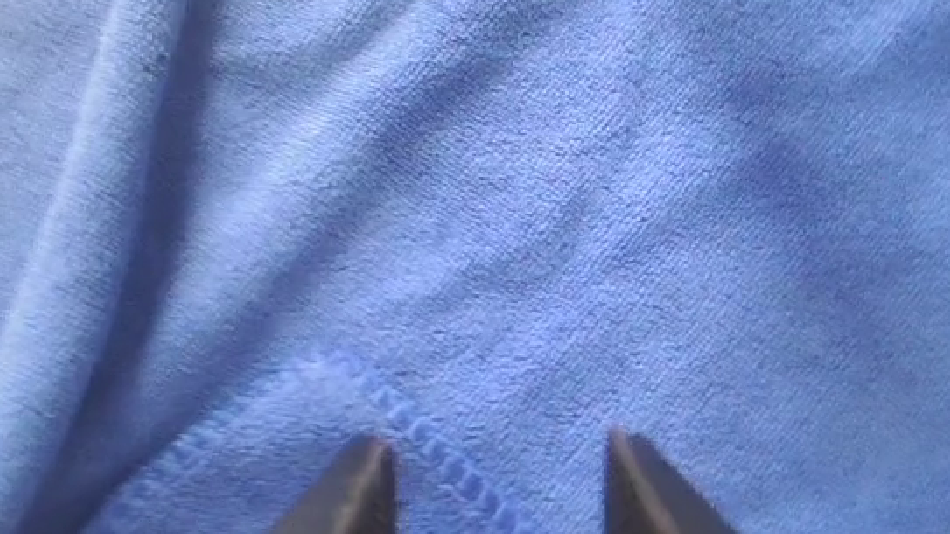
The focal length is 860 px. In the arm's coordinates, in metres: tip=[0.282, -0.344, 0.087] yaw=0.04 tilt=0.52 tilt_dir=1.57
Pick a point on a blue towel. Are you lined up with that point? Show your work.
Blue towel: at (480, 174)
Going straight down, the gripper lands at: (489, 469)
Error right in the image: about -0.003 m
Error up in the image: about 0.061 m
Image right, in the arm's axes = (cos(yaw), sin(yaw)) = (cos(0.04), sin(0.04)) = (0.999, 0.040)
Image up, in the arm's axes = (-sin(yaw), cos(yaw)) = (-0.040, 0.999)
Move = error right * image right + error up * image up = -0.003 * (0.999, 0.040) + 0.061 * (-0.040, 0.999) = (-0.005, 0.061) m
New position = tip + move = (0.282, -0.344) + (-0.005, 0.061) = (0.277, -0.283) m
Distance to move = sqrt((-0.005)^2 + 0.061^2) = 0.061 m
Lined up (within 0.02 m)? 0.061 >= 0.02, so no
